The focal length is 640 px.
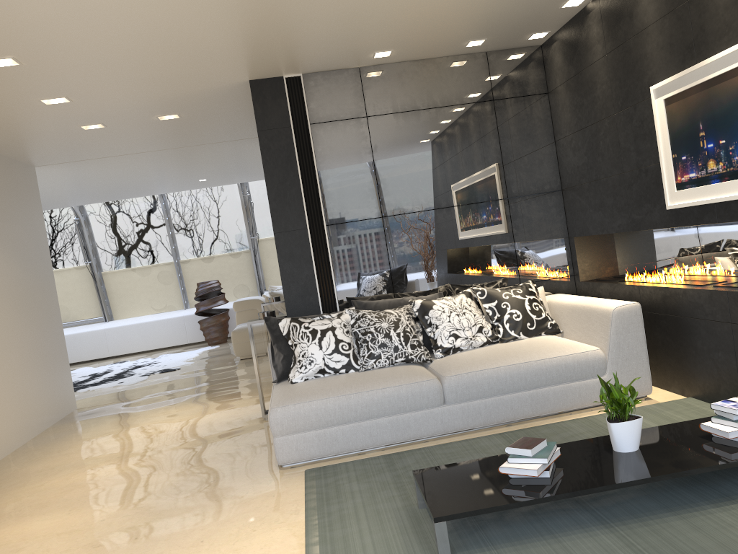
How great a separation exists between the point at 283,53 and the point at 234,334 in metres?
5.50

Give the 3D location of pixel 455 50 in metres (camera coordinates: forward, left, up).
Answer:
(5.49, -0.74, 1.94)

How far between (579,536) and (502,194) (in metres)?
3.56

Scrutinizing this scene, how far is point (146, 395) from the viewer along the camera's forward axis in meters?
7.78

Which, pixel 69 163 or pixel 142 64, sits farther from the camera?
pixel 69 163

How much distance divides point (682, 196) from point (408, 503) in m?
2.54

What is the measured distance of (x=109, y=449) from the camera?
5.39m

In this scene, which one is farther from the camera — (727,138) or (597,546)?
(727,138)

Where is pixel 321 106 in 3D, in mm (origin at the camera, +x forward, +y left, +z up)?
(5489, 405, 1464)

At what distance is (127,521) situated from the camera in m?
3.66

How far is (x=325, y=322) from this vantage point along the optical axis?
15.8ft

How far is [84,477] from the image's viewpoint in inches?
184

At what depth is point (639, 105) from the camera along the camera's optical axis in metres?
4.35

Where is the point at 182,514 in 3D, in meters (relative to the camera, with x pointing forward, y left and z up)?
(3.63, 1.06, -1.35)

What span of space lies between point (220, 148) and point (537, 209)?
14.0ft

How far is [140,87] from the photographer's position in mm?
5155

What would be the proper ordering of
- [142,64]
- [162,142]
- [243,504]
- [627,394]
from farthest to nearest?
[162,142] > [142,64] > [243,504] > [627,394]

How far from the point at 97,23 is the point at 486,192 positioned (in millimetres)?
3345

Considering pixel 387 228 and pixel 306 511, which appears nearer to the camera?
pixel 306 511

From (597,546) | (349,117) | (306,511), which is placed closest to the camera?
(597,546)

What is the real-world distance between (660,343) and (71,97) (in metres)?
4.89

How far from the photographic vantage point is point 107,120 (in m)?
5.97

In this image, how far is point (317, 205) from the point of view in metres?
5.51
